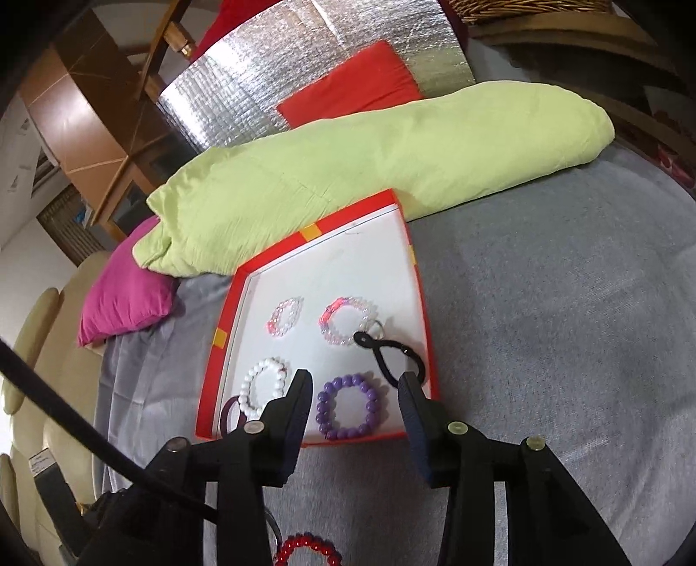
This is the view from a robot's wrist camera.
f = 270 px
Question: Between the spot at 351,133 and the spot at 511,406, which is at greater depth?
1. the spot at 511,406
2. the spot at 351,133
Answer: 2

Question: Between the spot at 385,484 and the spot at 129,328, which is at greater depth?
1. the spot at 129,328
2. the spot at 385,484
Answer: 1

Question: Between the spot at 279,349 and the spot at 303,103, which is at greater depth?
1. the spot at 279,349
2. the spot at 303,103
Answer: 2

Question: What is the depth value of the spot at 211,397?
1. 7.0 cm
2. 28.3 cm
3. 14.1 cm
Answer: 2

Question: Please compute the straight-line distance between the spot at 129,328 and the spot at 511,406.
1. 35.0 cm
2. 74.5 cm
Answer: 2

